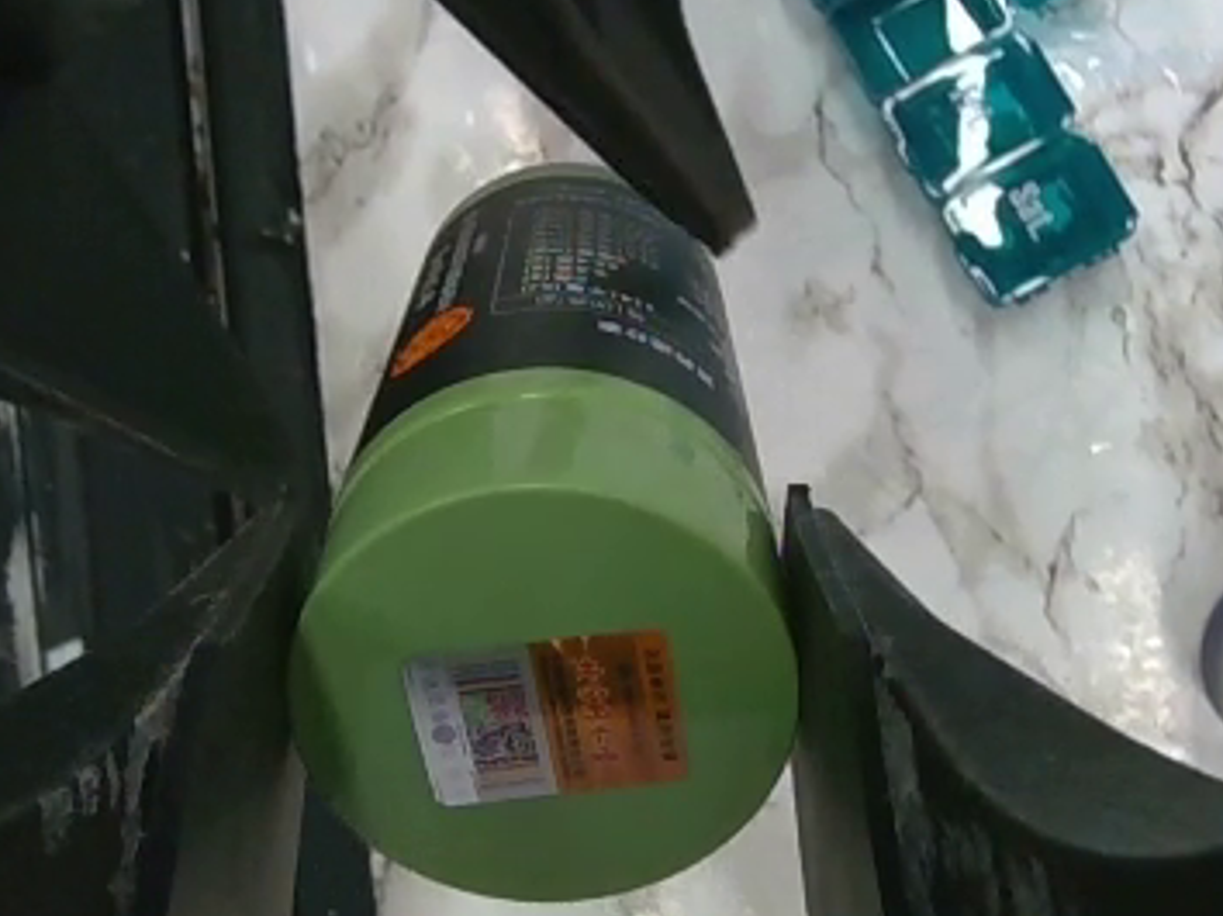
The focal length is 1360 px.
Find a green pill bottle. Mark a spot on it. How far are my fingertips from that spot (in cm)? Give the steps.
Where the fingertips would meet: at (558, 546), depth ≈ 14.9 cm
Green pill bottle: at (540, 668), depth ≈ 12.7 cm
Ahead = object depth − fingertip depth = 12.7 − 14.9 = -2.2 cm
Right of the fingertips ≈ -0.1 cm
Down from the fingertips ≈ 0.9 cm
Distance = √(ahead² + right² + down²) = √((-2.2)² + (-0.1)² + 0.9²) = 2.4 cm
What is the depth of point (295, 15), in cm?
38.8
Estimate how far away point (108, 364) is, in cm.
20.2
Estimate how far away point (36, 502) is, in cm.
40.1
